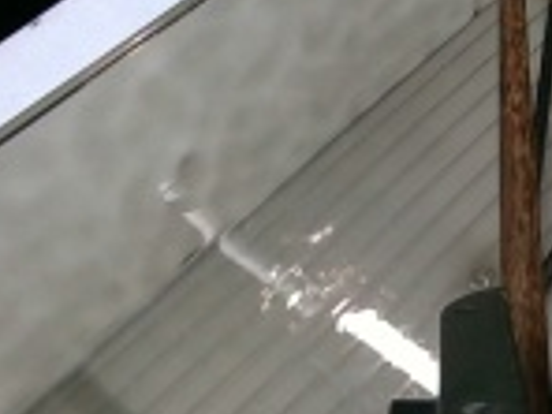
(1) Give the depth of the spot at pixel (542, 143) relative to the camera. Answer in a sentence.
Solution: The distance from the camera to the spot at pixel (542, 143) comes out to 249 mm.
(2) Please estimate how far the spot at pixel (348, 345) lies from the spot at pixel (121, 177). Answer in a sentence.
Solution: The distance from the spot at pixel (348, 345) to the spot at pixel (121, 177) is 74 mm.
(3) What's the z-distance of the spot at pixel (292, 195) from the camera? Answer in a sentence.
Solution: In this image, the depth of the spot at pixel (292, 195) is roughly 262 mm.
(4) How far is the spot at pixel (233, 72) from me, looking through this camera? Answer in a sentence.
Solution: The spot at pixel (233, 72) lies at roughly 234 mm from the camera.
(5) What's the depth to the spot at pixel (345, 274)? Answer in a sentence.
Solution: The z-distance from the camera to the spot at pixel (345, 274) is 240 mm.
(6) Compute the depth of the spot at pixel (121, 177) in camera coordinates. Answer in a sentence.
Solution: In camera coordinates, the spot at pixel (121, 177) has a depth of 225 mm.
